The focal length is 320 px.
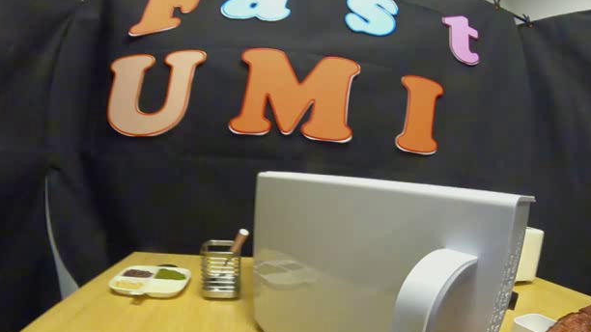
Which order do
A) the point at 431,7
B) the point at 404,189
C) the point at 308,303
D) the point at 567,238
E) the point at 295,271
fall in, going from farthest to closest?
the point at 431,7 → the point at 567,238 → the point at 295,271 → the point at 308,303 → the point at 404,189

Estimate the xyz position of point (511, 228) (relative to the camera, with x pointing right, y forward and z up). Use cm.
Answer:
(9.0, 10.5, -2.6)

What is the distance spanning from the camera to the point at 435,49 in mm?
1053

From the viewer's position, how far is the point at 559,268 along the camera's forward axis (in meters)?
0.83

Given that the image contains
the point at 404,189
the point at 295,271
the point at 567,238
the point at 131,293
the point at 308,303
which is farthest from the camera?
the point at 567,238

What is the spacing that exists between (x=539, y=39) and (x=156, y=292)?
1.93 meters

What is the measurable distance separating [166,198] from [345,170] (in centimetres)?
57.2

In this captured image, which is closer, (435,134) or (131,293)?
(131,293)

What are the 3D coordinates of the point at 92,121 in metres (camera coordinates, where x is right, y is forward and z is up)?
(-0.700, 0.899, 0.215)

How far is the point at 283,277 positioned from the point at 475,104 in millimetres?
1137

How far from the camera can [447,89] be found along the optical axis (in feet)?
3.45

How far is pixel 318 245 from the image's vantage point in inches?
9.74

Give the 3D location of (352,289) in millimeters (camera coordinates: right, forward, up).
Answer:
(39, 194, -96)

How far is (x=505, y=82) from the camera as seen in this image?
1.11 metres

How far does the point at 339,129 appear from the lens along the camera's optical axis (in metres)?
0.97

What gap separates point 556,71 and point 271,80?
50.83 inches

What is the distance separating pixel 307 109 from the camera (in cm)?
95.4

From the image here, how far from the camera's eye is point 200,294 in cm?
52.4

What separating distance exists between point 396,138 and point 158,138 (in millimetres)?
765

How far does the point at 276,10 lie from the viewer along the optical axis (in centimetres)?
97.3

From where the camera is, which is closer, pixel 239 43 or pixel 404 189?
pixel 404 189

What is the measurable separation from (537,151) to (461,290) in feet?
4.59

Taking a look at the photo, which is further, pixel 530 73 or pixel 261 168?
pixel 530 73
